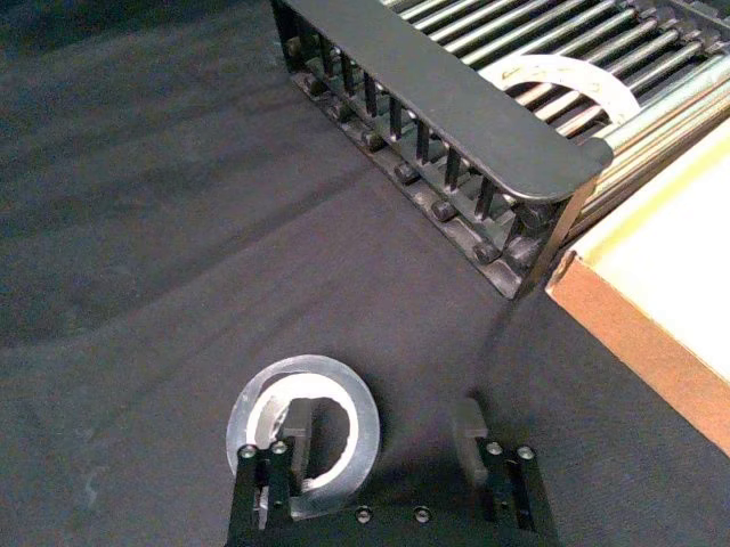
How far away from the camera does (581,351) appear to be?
19.8cm

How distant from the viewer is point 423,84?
16.4 centimetres

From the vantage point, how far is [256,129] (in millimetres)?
284

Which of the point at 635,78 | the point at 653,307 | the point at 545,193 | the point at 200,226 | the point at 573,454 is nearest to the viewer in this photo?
the point at 545,193

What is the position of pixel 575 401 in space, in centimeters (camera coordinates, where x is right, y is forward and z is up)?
(8.7, 18.7, -5.1)

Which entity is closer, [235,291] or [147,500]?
[147,500]

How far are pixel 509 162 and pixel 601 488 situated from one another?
0.425ft

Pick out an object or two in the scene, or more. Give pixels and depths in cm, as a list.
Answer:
- silver tape (359, 422): 17.3 cm

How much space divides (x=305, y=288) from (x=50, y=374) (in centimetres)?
12.9

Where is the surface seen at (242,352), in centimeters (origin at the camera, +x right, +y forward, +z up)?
(-5.9, 21.2, -3.4)

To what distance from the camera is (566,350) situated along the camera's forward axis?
0.650 ft

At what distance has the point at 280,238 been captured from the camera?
242 millimetres

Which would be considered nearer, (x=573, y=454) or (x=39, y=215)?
(x=573, y=454)

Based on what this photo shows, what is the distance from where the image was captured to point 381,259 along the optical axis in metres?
0.23

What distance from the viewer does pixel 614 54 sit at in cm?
28.2

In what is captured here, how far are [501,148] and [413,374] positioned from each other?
10.3cm

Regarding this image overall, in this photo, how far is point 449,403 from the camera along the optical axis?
0.19m

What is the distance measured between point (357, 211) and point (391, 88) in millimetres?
88
